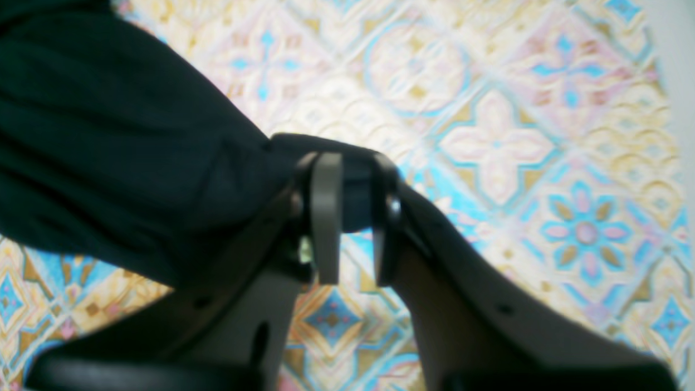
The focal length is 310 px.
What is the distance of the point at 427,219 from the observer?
0.08m

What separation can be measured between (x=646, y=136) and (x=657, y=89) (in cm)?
4.3

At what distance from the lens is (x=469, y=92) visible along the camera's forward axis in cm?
24.0

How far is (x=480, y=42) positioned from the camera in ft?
0.81

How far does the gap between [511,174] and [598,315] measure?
4.50 inches

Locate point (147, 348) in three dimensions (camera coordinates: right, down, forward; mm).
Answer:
(-30, 23, 46)

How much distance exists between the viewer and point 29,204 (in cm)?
19.4

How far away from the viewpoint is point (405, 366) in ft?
0.68

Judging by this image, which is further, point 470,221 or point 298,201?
point 470,221

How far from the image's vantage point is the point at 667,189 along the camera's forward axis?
225 millimetres

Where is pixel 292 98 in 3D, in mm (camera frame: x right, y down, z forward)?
(-43, -76, 239)

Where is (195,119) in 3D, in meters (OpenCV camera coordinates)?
(-0.104, -0.052, 0.209)

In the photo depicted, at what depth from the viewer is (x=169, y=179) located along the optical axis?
20.1cm

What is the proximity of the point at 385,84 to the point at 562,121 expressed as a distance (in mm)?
141

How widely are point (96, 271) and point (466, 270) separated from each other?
0.827 ft

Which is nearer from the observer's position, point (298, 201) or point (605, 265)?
point (298, 201)

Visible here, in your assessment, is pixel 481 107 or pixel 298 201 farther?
pixel 481 107

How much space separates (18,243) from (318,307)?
0.22m

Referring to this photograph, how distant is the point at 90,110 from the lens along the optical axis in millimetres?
206

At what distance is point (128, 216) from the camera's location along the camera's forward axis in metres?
0.20

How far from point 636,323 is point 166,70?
37.5 centimetres
